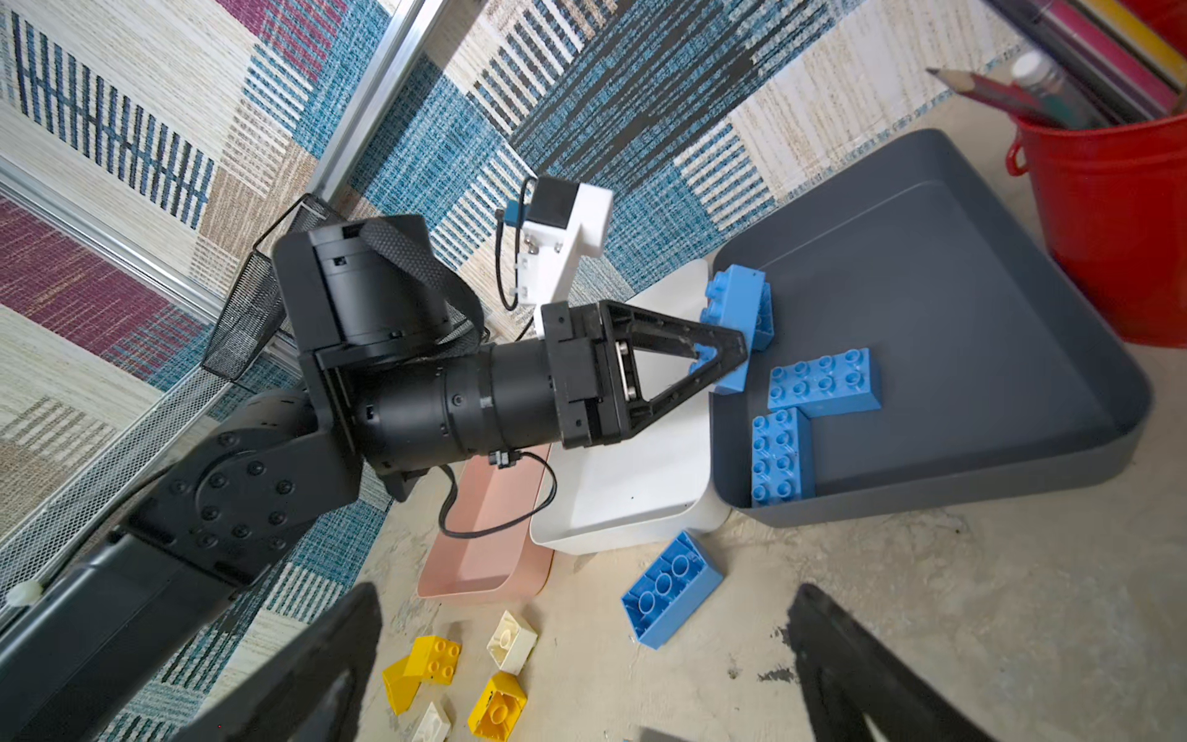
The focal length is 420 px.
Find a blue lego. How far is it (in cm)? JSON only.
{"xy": [682, 578], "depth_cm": 26.7}
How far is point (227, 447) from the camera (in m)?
0.177
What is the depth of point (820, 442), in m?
0.270
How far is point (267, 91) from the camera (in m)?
0.499
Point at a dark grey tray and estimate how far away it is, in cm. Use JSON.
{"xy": [900, 261], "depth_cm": 30.9}
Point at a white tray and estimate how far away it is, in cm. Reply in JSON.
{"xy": [637, 493], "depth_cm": 36.6}
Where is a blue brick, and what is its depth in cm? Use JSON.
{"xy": [781, 470], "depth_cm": 25.3}
